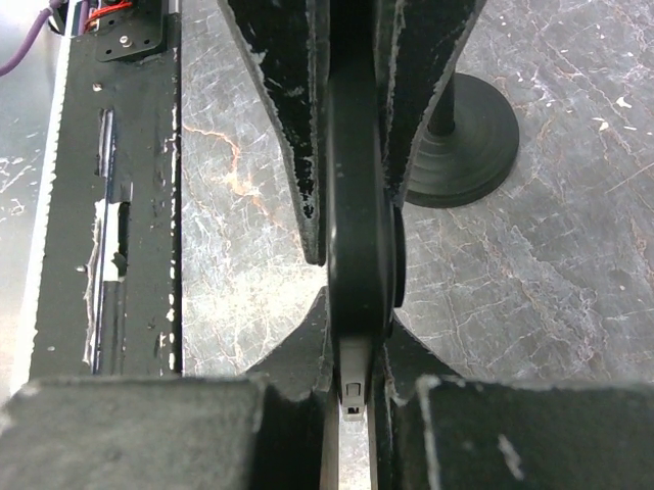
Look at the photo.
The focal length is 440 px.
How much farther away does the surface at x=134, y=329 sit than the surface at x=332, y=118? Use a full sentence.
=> Relative to the camera, the surface at x=134, y=329 is deeper than the surface at x=332, y=118 by 26.9 centimetres.
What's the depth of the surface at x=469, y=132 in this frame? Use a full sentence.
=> From where the picture was taken, the surface at x=469, y=132 is about 31.5 centimetres away.
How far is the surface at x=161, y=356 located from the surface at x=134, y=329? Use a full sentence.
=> Measured in 3D, the distance from the surface at x=161, y=356 to the surface at x=134, y=329 is 3.3 centimetres.
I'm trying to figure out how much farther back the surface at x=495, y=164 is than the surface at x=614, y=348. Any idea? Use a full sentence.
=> The camera's distance to the surface at x=495, y=164 is greater than its distance to the surface at x=614, y=348 by 5.1 centimetres.
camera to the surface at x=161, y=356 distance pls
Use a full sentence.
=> The camera sees the surface at x=161, y=356 at a depth of 32.3 centimetres.
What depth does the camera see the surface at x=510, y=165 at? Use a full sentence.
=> Measured from the camera, the surface at x=510, y=165 is 30.7 centimetres away.
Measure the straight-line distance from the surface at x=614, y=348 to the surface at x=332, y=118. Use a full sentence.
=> The estimated distance from the surface at x=332, y=118 to the surface at x=614, y=348 is 26.9 centimetres.
